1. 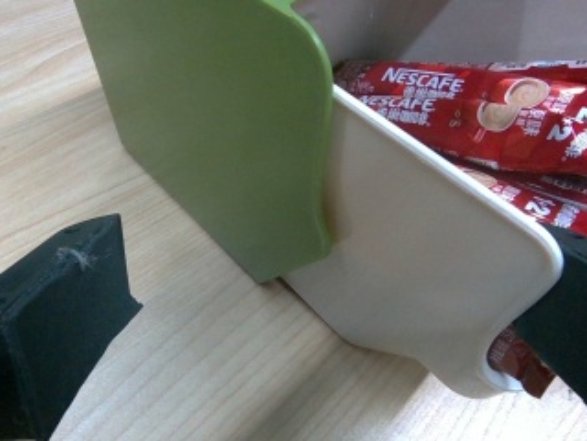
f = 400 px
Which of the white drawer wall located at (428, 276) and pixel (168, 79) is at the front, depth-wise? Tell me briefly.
the white drawer wall located at (428, 276)

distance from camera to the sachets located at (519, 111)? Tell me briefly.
14.1 cm or so.

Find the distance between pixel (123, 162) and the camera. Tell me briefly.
I'd say 22.4 cm.

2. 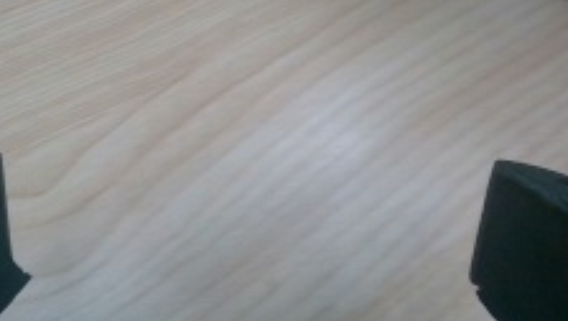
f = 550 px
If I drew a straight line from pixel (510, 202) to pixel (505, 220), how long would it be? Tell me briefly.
Roughly 0.3 cm in a straight line.

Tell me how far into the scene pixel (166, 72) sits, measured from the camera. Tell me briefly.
17.5 cm from the camera.

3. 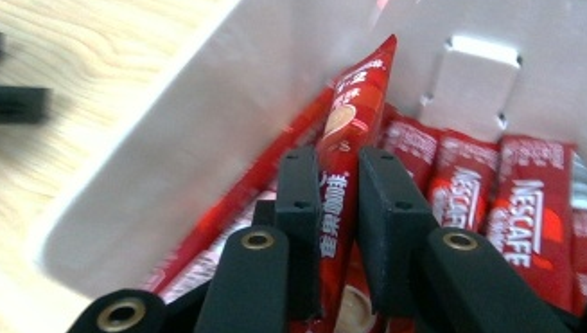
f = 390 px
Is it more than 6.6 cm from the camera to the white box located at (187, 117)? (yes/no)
yes

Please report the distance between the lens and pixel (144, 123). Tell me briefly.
About 9.5 cm from the camera.

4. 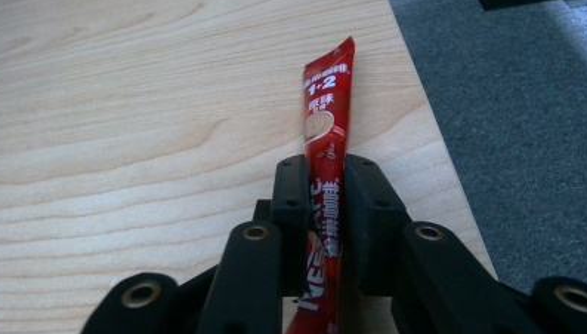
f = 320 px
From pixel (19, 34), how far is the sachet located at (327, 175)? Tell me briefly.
24.4 cm or so.

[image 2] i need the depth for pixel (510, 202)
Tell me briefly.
I'd say 9.5 cm.

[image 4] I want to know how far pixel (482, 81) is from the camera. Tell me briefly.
The depth is 88.8 cm.

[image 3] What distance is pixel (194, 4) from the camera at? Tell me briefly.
The camera is 30.7 cm from pixel (194, 4).

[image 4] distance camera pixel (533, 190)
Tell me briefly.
Looks like 72.2 cm.

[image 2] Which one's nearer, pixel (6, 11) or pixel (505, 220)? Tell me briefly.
Pixel (505, 220).

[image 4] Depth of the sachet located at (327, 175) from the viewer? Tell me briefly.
Somewhere near 9.6 cm.

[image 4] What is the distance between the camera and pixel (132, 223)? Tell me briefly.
12.8 cm or so.

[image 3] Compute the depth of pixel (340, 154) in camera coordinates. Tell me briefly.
Maybe 10.2 cm.

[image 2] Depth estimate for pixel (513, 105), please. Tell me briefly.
Roughly 17.6 cm.

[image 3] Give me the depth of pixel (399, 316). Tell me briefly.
Somewhere near 7.9 cm.

